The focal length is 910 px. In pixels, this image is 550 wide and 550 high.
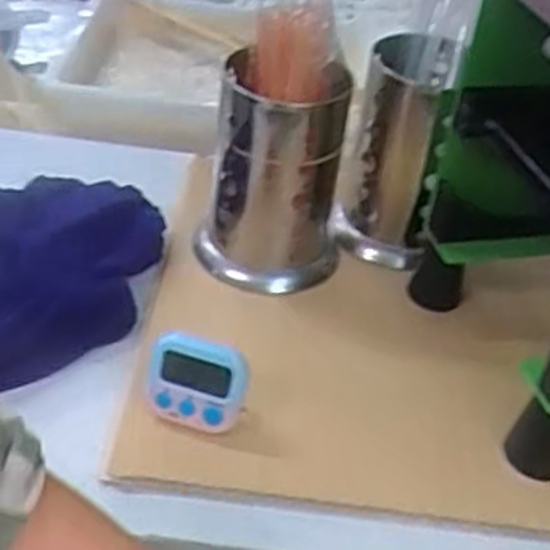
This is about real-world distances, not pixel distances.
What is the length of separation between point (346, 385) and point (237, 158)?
7.89 inches

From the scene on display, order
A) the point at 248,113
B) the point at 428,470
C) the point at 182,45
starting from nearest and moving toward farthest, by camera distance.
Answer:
the point at 428,470
the point at 248,113
the point at 182,45

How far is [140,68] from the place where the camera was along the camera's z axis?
1.13m

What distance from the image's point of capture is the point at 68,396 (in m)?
0.63

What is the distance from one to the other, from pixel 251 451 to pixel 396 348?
0.534 ft

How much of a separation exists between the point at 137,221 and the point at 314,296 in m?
0.16

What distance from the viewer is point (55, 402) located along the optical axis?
2.050ft

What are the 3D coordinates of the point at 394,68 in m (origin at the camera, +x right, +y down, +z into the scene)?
(0.101, -0.175, 0.758)

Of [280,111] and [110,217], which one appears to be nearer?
[280,111]

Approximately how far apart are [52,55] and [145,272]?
2.340 ft

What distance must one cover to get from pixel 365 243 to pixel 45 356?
30.0cm

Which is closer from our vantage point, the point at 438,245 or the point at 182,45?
the point at 438,245

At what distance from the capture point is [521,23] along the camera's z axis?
0.63 metres

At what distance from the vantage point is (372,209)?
0.80 metres

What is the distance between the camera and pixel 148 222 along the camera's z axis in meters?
0.73

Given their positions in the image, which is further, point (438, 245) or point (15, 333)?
point (438, 245)

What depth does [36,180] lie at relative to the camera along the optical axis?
825mm

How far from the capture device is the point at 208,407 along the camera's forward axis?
23.40 inches

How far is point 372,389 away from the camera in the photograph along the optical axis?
65.5 centimetres

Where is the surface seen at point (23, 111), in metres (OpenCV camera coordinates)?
(-0.274, -0.178, 0.979)

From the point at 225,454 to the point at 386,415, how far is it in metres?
0.12

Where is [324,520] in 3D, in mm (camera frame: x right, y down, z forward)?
(30, 151, 570)

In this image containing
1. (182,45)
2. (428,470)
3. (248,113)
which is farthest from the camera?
(182,45)
